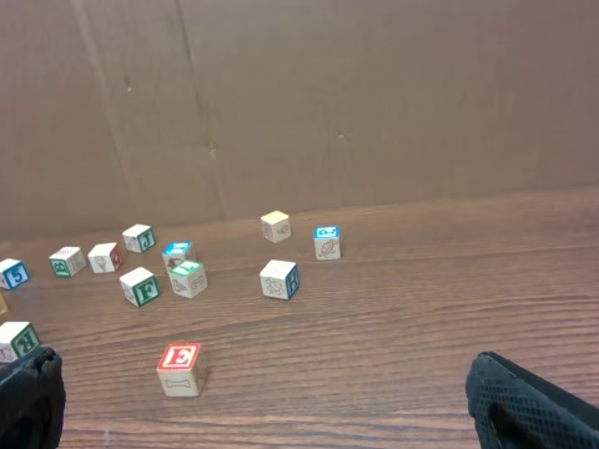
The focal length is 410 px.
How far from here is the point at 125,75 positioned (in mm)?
553

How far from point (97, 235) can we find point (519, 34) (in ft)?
2.21

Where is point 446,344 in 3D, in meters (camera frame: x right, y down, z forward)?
(0.124, 0.102, 0.352)

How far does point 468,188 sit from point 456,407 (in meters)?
0.38

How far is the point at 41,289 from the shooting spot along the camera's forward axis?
510 mm

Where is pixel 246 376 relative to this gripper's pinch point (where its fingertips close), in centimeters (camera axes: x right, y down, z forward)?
(-4.0, 9.5, 24.9)

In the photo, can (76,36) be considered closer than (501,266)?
No

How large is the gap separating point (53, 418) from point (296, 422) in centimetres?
24.1

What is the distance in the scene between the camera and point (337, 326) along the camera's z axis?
38.8cm

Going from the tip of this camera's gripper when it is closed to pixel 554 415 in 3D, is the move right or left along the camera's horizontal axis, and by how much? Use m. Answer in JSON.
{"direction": "right", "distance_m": 0.049}

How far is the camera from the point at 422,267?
460 millimetres

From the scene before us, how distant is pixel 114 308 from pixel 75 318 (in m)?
0.04

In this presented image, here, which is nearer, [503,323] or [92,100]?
[503,323]

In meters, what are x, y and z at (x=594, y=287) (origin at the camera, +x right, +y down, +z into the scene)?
(0.277, 0.059, 0.395)

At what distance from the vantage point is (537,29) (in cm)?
50.9

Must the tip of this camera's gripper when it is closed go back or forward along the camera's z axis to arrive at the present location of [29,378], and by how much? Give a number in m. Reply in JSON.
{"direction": "back", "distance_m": 0.017}

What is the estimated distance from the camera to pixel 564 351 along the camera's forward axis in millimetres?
331

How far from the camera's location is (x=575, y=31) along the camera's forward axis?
50.9cm

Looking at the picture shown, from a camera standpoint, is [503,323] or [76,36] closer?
[503,323]

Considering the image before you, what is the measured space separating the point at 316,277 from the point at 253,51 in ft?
1.01

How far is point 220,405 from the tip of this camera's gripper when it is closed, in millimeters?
256

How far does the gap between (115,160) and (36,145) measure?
128 mm

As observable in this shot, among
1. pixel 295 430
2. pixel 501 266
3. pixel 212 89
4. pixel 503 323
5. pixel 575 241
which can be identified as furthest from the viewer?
pixel 212 89

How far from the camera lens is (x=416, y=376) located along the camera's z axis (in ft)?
1.06

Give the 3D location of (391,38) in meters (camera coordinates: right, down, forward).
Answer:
(0.116, -0.238, 0.521)

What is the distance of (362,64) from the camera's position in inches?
21.11

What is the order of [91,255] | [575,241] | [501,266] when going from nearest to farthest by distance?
1. [501,266]
2. [575,241]
3. [91,255]
